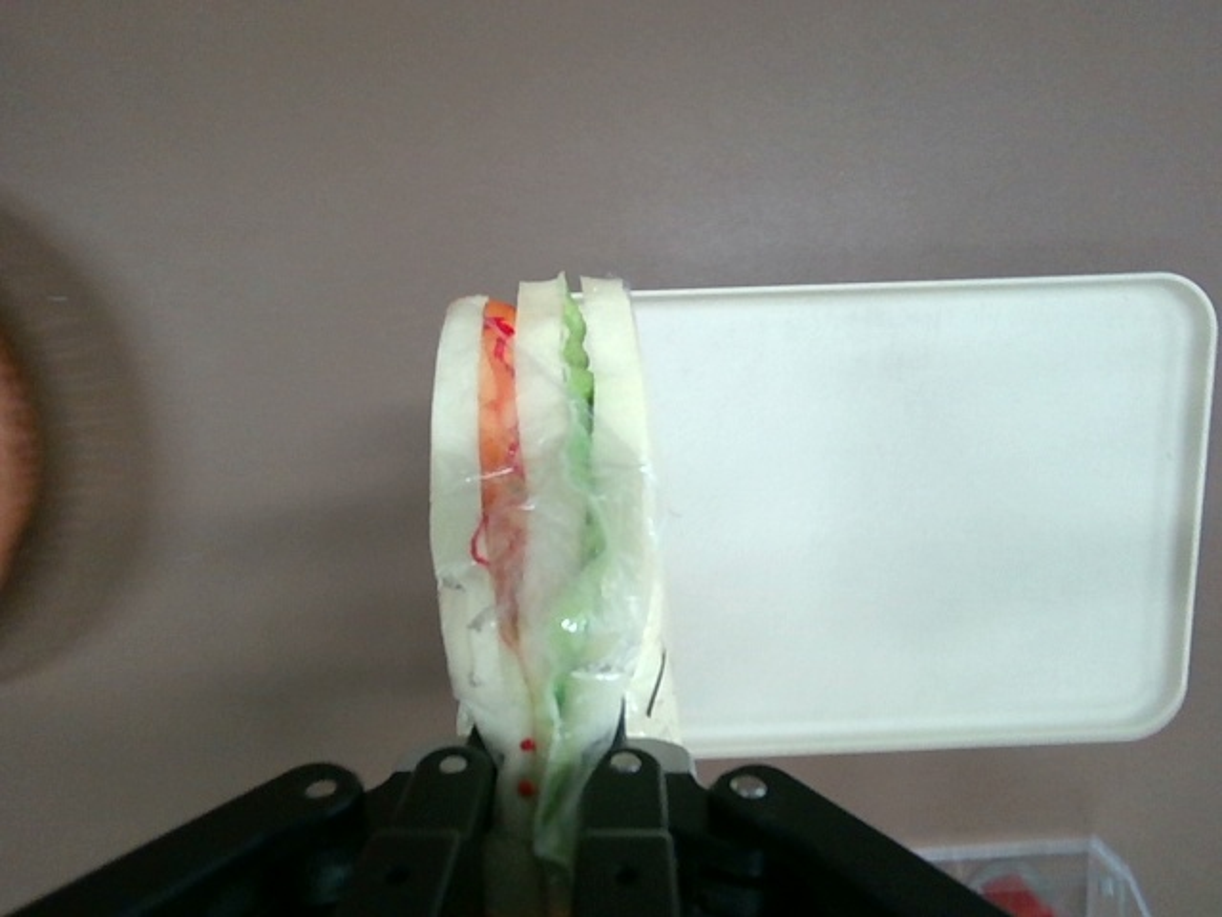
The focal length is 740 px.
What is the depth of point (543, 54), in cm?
38.5
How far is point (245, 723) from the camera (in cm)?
43.8
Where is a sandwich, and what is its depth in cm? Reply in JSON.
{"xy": [543, 554], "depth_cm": 13.8}
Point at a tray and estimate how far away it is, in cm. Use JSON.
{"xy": [934, 514], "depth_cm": 42.2}
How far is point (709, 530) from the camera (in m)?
0.421
